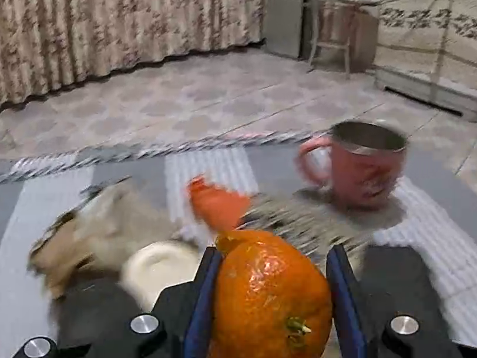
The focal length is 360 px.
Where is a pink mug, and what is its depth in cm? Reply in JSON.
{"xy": [359, 164], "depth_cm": 31.9}
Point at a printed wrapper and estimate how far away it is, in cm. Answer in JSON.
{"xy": [303, 217], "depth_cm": 27.7}
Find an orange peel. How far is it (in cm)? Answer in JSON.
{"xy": [271, 317], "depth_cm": 8.9}
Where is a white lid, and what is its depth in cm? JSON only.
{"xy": [165, 267], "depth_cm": 23.6}
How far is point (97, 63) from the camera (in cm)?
214.5
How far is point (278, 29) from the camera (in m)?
2.809
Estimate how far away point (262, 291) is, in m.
0.092
